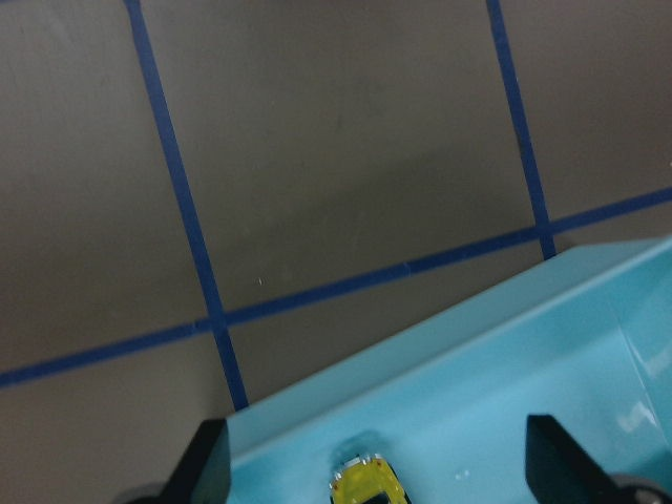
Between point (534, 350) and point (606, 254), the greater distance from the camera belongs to point (534, 350).
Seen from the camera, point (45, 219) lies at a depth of 0.326 m.
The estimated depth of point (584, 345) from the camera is 0.352 m.
